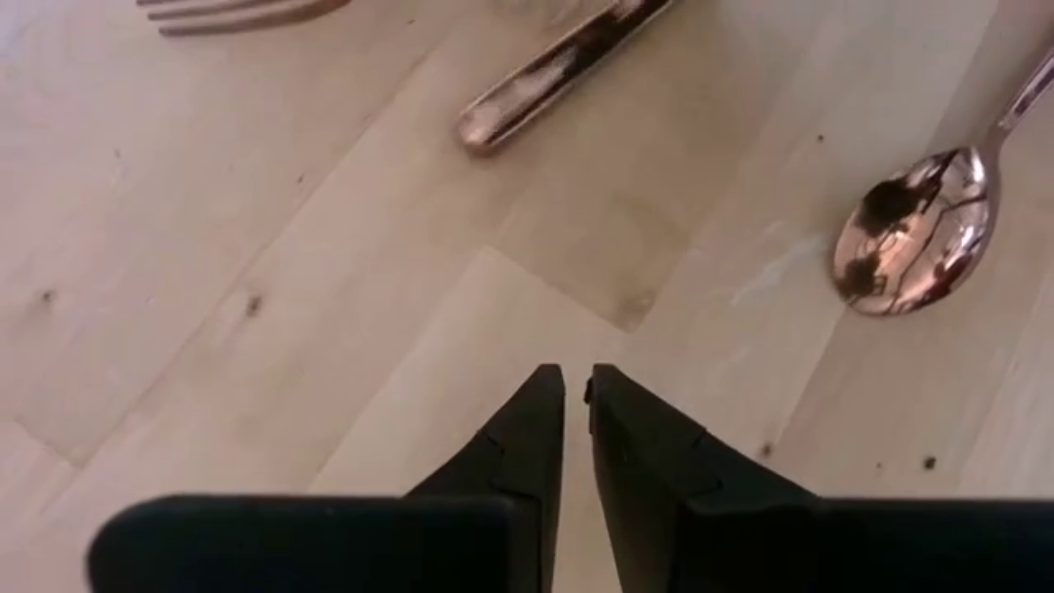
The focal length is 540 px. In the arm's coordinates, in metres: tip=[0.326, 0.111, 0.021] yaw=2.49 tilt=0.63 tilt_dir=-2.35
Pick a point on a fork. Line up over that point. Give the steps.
Fork: pixel (218, 23)
Going straight down, the gripper lands at: (561, 405)
Error right in the image ≈ -0.099 m
Error up in the image ≈ 0.107 m
Image right, in the arm's axes = (cos(yaw), sin(yaw)) = (cos(2.49), sin(2.49)) = (-0.795, 0.606)
Image up, in the arm's axes = (-sin(yaw), cos(yaw)) = (-0.606, -0.795)
Move = error right · image right + error up · image up = -0.099 · (-0.795, 0.606) + 0.107 · (-0.606, -0.795) = (0.014, -0.145) m
Target = tip + move = (0.326, 0.111) + (0.014, -0.145) = (0.340, -0.034) m
Length of the move = √(0.014² + (-0.145)²) = 0.146 m
Lined up before the move (within 0.02 m)? 0.146 ≥ 0.02, so no
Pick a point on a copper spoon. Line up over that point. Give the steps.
Copper spoon: pixel (524, 93)
Going straight down, the gripper lands at: (561, 405)
Error right in the image ≈ -0.010 m
Error up in the image ≈ 0.089 m
Image right, in the arm's axes = (cos(yaw), sin(yaw)) = (cos(2.49), sin(2.49)) = (-0.795, 0.606)
Image up, in the arm's axes = (-sin(yaw), cos(yaw)) = (-0.606, -0.795)
Move = error right · image right + error up · image up = -0.010 · (-0.795, 0.606) + 0.089 · (-0.606, -0.795) = (-0.046, -0.077) m
Target = tip + move = (0.326, 0.111) + (-0.046, -0.077) = (0.280, 0.034) m
Length of the move = √((-0.046)² + (-0.077)²) = 0.090 m
Lined up before the move (within 0.02 m)? 0.090 ≥ 0.02, so no
